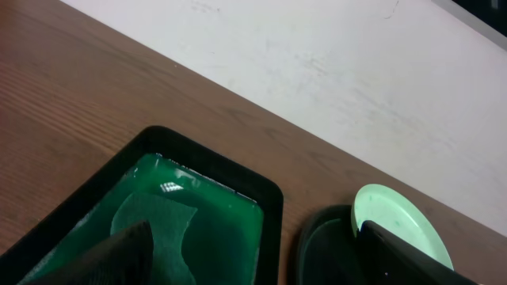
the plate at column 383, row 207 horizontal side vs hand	right
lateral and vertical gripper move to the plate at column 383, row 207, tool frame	22.3 cm right, then 22.5 cm down
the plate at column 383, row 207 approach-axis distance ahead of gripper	28.2 cm
